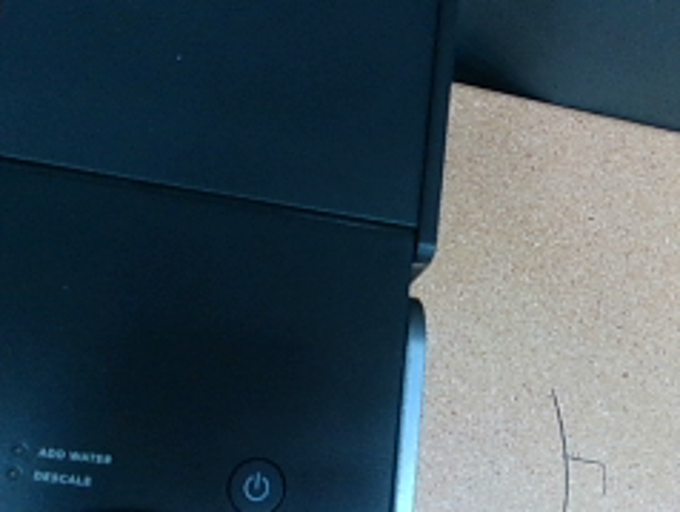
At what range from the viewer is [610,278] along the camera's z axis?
56.0cm

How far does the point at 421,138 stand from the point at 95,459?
0.109 metres

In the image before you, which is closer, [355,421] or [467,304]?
[355,421]

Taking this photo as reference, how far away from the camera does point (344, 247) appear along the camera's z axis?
21.3 cm

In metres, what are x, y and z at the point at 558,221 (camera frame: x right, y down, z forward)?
(0.143, -0.022, 0.565)

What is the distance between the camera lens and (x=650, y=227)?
57.5cm

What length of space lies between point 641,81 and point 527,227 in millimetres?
114

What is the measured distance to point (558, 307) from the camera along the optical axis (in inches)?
21.59

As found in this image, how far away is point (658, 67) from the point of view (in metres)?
0.511

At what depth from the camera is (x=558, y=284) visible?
552 mm

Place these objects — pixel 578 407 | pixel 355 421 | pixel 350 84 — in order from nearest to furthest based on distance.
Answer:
pixel 355 421, pixel 350 84, pixel 578 407

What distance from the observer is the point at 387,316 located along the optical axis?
21.0cm

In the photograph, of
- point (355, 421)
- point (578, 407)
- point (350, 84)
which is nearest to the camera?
point (355, 421)

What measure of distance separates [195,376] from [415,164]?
7.6 cm

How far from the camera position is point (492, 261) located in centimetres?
54.9

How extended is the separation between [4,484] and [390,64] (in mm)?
134

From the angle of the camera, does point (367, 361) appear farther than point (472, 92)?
No

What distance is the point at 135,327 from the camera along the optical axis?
19.9 cm

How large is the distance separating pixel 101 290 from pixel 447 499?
0.351 m

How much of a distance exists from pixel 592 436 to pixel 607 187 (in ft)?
0.541

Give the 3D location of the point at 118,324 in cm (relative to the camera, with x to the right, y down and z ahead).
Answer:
(-4.9, 1.5, 19.9)

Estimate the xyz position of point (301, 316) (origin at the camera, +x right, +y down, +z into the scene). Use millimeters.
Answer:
(-9, 14, 206)

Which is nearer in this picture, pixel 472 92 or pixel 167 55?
pixel 167 55
